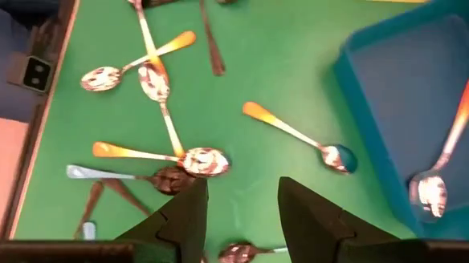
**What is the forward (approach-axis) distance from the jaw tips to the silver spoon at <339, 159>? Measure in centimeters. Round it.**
22 cm along the approach axis.

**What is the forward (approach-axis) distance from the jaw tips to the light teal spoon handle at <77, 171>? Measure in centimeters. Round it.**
25 cm along the approach axis.

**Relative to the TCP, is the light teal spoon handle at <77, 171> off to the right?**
No

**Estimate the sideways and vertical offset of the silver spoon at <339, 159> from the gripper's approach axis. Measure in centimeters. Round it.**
To line the gripper up with the silver spoon at <339, 159> in its own frame, it should move 15 cm to the right and 8 cm down.

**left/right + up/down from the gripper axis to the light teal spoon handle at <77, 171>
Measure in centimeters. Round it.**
Go 21 cm to the left and 12 cm down.

